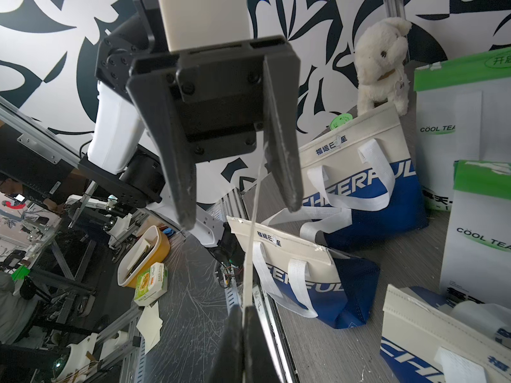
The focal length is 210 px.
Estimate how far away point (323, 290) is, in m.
0.329
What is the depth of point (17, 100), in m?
0.564
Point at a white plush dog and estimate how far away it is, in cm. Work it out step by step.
Pixel: (382, 43)
Edges: (355, 65), (403, 67)
Span in the image = √((403 - 355)² + (67 - 65)²) = 48 px
Physical span ≈ 12.5 cm
Depth = focal length × physical span / span in the image = 210 × 12.5 / 48 = 54.7 cm
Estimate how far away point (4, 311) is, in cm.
159.4
